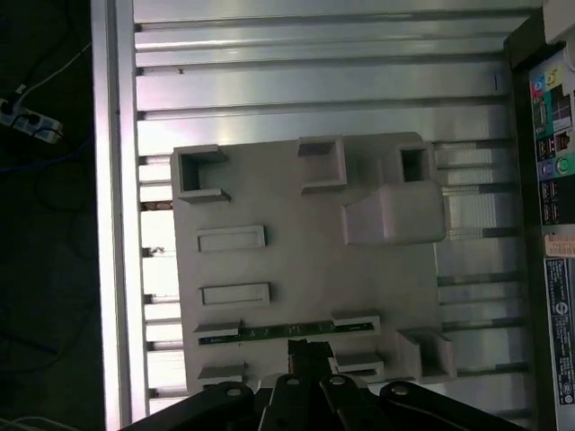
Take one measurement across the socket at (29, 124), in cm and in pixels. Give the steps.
Physical size ≈ 7.4 cm
Endpoints: (26, 134), (34, 112)
Apparent size = √((34 - 26)² + (134 - 112)²) = 23 px
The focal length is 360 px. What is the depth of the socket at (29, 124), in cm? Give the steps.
Depth = focal length · physical size / apparent size = 360 · 7.4 / 23 = 115.8 cm
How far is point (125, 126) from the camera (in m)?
0.308
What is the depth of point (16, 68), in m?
1.145
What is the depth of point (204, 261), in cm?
29.7
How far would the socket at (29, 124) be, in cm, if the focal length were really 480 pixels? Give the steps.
Depth = focal length · physical size / apparent size = 480 · 7.4 / 23 = 154.4 cm
